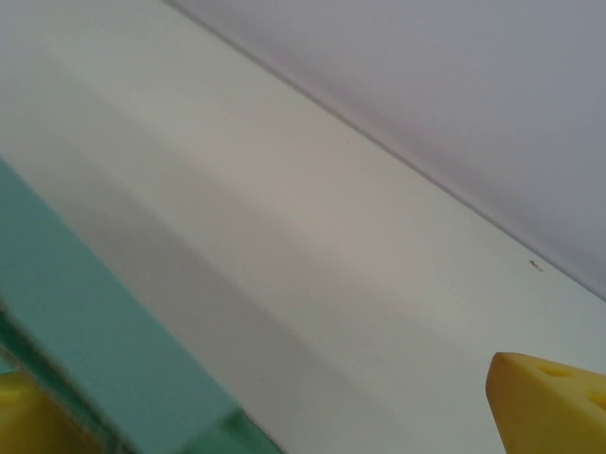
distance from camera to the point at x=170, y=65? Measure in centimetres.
41.6 centimetres
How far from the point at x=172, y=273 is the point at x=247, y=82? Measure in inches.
11.3 inches
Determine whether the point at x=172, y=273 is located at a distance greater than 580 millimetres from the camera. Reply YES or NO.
NO
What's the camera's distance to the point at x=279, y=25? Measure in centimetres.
50.6 centimetres
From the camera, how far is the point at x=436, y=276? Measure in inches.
13.8 inches
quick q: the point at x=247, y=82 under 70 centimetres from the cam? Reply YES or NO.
YES
